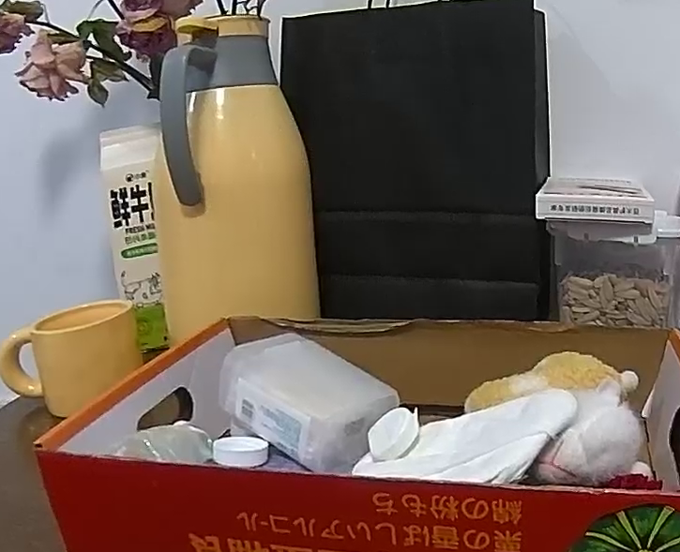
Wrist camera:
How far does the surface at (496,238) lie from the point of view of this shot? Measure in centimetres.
61.2 cm.

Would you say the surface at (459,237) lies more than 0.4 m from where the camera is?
Yep.

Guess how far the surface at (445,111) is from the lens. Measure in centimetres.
61.6 cm.

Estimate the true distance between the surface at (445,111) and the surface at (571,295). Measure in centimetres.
20.0 cm.

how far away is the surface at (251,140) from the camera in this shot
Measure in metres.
0.556 m.

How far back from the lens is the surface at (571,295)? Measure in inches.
23.1 in.

